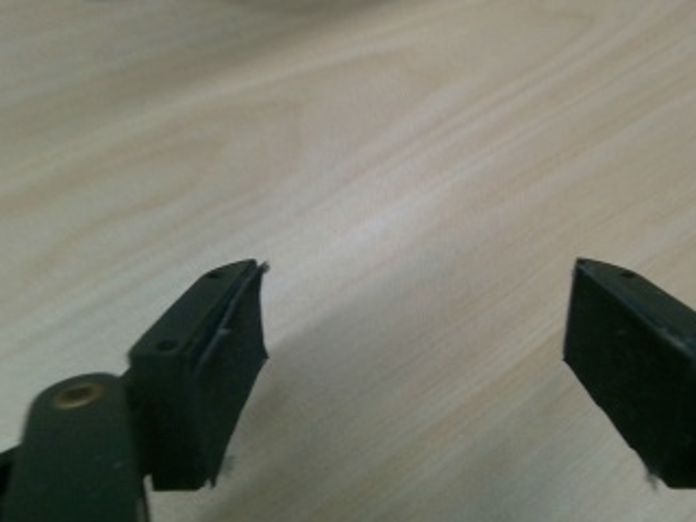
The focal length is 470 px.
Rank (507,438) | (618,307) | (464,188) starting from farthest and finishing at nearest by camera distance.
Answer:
1. (464,188)
2. (507,438)
3. (618,307)

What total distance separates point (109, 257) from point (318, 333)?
62mm

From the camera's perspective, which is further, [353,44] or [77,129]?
[353,44]

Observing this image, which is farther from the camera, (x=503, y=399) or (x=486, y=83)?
(x=486, y=83)

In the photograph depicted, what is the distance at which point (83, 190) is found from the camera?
0.142 m

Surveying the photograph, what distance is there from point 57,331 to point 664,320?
0.138 metres

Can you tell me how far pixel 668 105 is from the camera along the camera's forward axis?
7.09 inches

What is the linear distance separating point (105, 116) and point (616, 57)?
0.632 feet

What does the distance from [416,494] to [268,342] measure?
56 mm

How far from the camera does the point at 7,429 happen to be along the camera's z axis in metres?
0.118

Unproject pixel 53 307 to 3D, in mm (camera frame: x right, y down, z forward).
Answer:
(-78, 12, 129)

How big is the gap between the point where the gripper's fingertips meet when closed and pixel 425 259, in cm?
3.4

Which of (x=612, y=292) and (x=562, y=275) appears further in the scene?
(x=562, y=275)

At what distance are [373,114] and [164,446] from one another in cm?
12.6

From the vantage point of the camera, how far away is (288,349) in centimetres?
13.2

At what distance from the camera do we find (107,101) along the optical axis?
0.502 feet

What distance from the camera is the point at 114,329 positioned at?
0.129 metres

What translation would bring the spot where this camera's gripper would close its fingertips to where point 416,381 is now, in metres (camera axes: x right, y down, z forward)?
(0.004, 0.026, 0.019)

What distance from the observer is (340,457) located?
0.403 ft

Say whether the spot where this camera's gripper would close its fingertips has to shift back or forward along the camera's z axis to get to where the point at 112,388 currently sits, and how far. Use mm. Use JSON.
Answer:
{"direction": "back", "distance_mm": 46}

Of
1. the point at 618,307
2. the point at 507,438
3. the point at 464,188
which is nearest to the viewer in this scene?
the point at 618,307

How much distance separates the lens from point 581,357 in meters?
0.092

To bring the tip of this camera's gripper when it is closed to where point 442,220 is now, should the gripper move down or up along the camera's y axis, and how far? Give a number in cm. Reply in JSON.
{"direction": "up", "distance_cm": 2.0}

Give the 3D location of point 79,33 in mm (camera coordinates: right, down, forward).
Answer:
(-89, -76, 161)

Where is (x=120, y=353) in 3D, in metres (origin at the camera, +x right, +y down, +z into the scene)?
(-0.060, 0.024, 0.127)

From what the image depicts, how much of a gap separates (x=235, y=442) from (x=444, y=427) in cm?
5.5

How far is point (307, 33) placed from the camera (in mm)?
172
